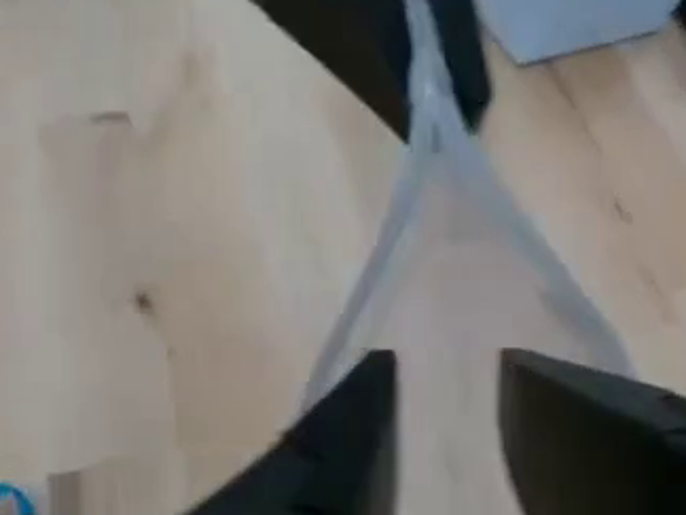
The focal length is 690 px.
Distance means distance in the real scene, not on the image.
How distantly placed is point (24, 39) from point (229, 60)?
0.315 feet

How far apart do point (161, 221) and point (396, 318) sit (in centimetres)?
10.5

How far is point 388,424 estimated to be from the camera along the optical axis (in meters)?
0.081

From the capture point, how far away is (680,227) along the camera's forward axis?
0.317 metres

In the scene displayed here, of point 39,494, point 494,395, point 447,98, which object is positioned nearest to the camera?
point 447,98

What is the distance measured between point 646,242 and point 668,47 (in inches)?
5.63

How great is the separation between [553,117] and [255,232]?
0.165 m

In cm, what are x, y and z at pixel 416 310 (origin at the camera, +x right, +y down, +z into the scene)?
(3.0, 2.2, 27.8)

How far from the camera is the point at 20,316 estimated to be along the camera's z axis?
10.25 inches

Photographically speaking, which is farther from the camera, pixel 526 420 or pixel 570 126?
pixel 570 126

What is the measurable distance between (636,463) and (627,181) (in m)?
0.291

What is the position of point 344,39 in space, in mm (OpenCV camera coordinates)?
(0, -28, 89)

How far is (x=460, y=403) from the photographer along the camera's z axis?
26.0 cm

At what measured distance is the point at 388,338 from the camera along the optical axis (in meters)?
0.271

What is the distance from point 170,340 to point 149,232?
49 mm

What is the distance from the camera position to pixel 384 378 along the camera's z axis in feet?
0.301

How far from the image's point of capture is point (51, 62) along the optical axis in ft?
1.067

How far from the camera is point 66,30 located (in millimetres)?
337

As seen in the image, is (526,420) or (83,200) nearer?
(526,420)

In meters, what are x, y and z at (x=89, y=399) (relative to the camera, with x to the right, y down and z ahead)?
(-0.089, 0.050, 0.247)

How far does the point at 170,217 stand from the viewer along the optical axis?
11.40 inches

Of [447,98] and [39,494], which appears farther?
[39,494]

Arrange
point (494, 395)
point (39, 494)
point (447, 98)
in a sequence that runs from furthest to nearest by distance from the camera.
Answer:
1. point (494, 395)
2. point (39, 494)
3. point (447, 98)
